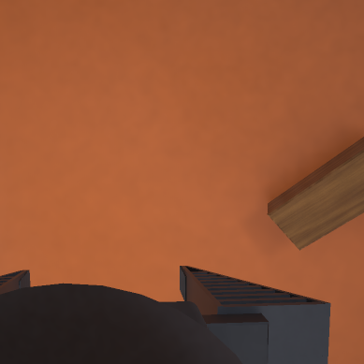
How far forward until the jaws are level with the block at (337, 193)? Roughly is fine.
0.10 metres.
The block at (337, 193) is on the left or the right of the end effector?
Right.
